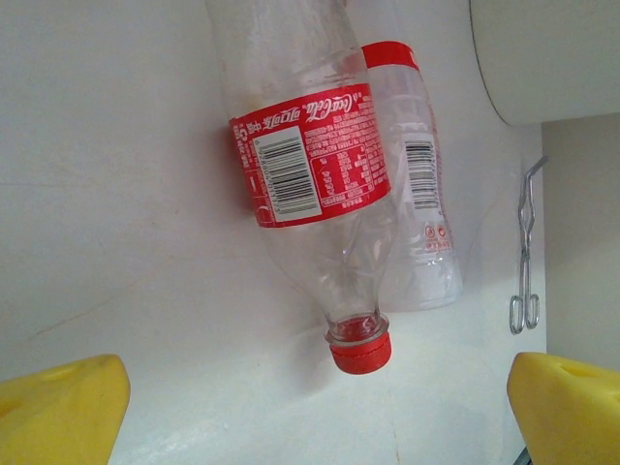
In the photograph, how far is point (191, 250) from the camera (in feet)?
0.521

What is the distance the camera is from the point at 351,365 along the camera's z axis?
17.8 cm

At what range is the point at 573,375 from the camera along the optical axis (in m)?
0.076

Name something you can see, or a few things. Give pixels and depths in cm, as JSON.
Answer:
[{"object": "red-labelled bottle", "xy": [310, 165], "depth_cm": 13.7}]

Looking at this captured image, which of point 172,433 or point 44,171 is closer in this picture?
point 44,171

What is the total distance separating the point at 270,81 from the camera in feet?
0.442

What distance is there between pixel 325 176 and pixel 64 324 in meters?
0.102

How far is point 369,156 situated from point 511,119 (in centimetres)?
37.5

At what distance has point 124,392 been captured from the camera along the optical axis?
9.4 cm

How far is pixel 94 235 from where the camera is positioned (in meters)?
0.132

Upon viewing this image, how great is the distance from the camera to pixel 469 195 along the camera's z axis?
372mm

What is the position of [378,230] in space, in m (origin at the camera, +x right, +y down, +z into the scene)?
(0.028, -0.001, 0.158)

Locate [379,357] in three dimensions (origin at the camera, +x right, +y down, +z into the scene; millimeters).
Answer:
(32, 59, 179)

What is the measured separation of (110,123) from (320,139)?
7.6 cm

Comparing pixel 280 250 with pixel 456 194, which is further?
pixel 456 194

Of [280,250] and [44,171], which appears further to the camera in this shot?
[280,250]

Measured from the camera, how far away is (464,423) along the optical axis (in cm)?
35.5

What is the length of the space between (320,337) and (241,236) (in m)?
0.078
